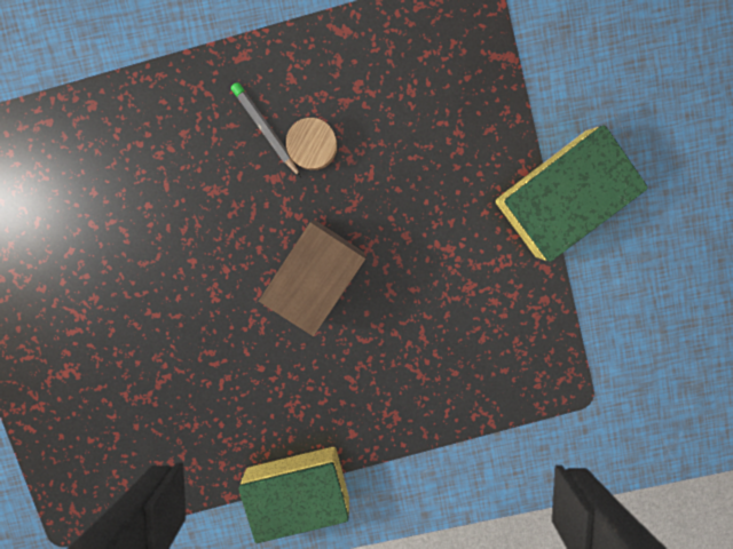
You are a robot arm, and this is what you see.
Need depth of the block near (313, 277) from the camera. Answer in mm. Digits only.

416

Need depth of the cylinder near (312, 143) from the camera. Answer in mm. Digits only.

431

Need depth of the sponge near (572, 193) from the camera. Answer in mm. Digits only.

430

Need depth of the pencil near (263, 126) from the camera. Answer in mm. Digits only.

443

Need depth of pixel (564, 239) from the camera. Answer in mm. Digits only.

435

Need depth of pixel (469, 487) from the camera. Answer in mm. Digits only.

500

